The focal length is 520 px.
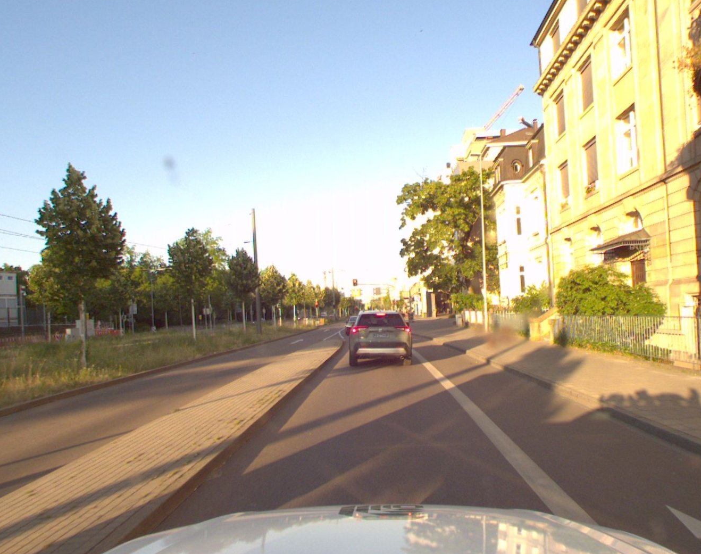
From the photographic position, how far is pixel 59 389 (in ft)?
38.5

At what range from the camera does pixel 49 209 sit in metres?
16.6

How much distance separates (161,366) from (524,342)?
44.4ft

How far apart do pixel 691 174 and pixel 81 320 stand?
1945cm

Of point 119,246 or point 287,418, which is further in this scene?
point 119,246

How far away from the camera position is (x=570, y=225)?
25.8 meters

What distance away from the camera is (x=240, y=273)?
35661 mm

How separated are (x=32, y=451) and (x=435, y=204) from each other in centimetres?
4029

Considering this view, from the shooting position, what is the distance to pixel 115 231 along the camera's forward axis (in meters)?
16.6

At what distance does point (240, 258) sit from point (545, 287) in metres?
20.2

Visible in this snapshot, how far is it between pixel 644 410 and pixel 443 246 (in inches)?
1327

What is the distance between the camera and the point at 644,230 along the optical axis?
727 inches

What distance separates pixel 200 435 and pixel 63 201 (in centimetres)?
1280

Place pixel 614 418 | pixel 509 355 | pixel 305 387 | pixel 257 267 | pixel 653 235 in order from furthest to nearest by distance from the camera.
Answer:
pixel 257 267
pixel 653 235
pixel 509 355
pixel 305 387
pixel 614 418

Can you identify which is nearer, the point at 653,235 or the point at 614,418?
the point at 614,418

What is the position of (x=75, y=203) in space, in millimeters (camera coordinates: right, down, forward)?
(-8242, -2128, 16072)

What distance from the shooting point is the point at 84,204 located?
1649 cm

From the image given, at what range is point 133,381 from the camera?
1400 centimetres

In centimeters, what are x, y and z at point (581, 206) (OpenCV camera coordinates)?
(1109, -332, 2454)

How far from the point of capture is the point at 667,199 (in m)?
17.0

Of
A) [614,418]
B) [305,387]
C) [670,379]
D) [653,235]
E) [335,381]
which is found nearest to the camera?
[614,418]

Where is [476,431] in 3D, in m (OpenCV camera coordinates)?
(1.63, 1.97, 6.46)

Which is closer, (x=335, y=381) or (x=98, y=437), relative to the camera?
(x=98, y=437)
